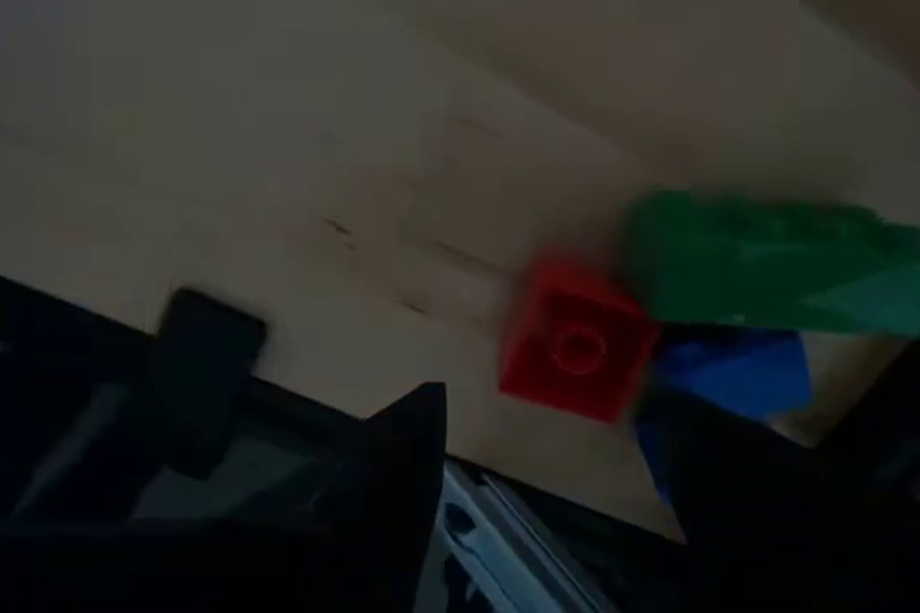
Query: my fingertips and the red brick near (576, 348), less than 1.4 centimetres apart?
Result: No
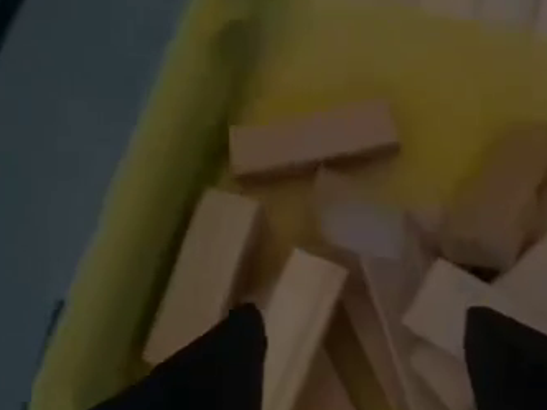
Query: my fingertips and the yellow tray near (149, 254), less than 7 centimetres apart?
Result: No
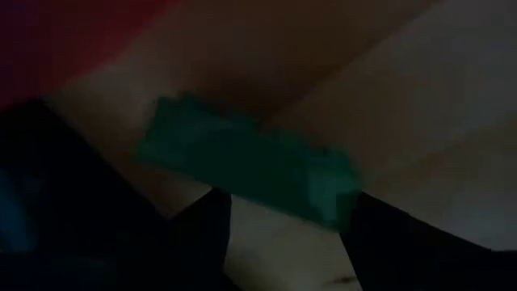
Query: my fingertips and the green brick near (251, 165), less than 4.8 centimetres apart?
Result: Yes
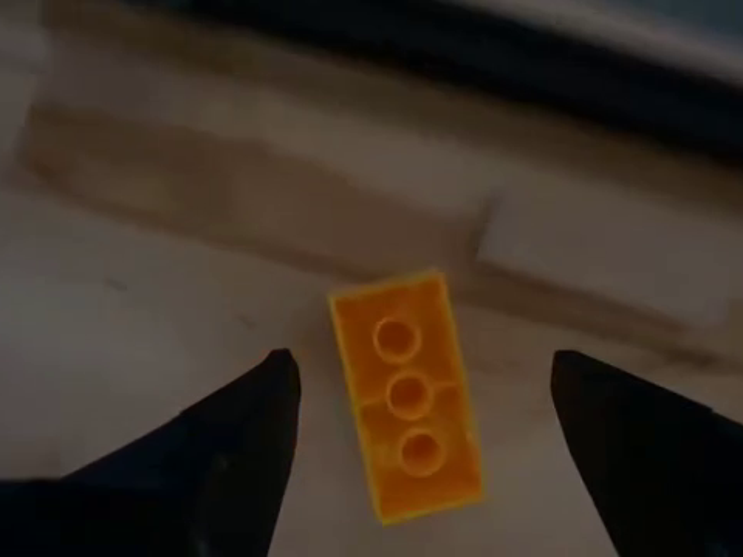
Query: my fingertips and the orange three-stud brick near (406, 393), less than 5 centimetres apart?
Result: Yes
